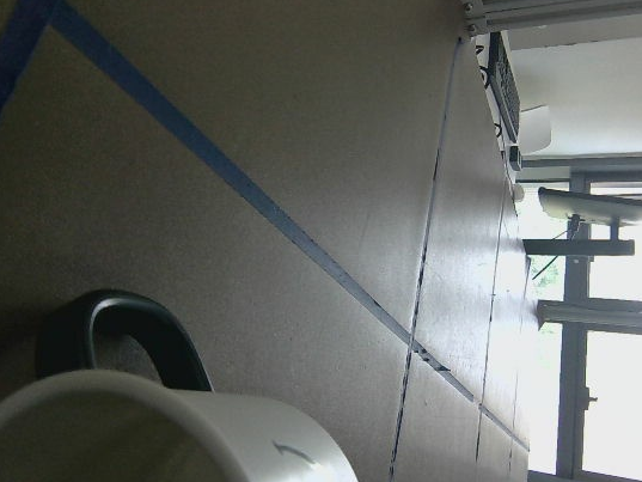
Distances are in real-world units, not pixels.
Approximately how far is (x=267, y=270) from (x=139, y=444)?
0.122 metres

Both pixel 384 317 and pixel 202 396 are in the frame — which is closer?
pixel 202 396

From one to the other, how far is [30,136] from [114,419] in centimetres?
8.1

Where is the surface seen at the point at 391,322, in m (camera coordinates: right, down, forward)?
(0.056, 0.064, 0.438)

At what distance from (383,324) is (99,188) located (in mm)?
280

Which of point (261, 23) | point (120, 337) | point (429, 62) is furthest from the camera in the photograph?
point (429, 62)

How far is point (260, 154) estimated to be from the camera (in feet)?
0.864

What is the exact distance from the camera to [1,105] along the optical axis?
0.496ft

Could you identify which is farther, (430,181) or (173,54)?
(430,181)

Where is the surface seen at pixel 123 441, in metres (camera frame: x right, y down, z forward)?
(-0.055, 0.056, 0.156)

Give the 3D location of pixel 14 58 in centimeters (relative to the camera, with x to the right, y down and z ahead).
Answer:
(-8.3, -5.0, 15.4)

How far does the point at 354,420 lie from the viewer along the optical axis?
0.376m

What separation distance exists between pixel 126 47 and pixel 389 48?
0.266m

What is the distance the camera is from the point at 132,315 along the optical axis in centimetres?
17.8

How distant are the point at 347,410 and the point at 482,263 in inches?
18.37

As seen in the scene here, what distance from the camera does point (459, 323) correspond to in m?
0.660

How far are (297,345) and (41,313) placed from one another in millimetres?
157

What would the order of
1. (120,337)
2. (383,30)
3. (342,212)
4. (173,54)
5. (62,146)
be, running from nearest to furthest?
1. (62,146)
2. (120,337)
3. (173,54)
4. (342,212)
5. (383,30)

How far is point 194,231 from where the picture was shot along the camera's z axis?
0.730 ft

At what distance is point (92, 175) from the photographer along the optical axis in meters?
0.178

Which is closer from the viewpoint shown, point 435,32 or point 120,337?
point 120,337

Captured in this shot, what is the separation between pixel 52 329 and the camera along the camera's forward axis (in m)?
0.153

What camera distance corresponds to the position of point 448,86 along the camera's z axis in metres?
0.578
